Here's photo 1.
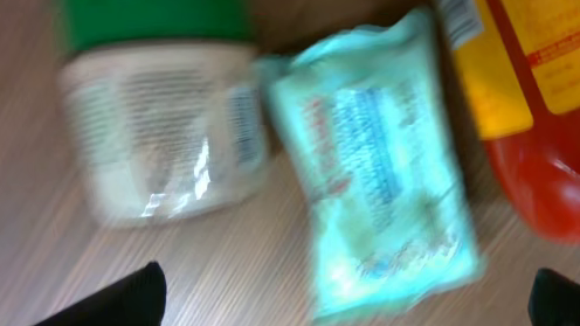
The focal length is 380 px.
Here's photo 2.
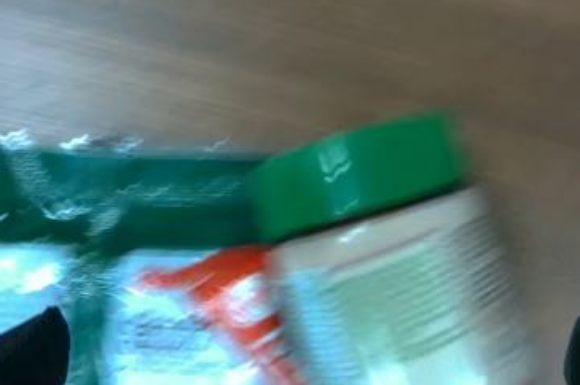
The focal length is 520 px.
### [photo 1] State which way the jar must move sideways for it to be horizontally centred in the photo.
right

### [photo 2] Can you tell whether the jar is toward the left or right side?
right

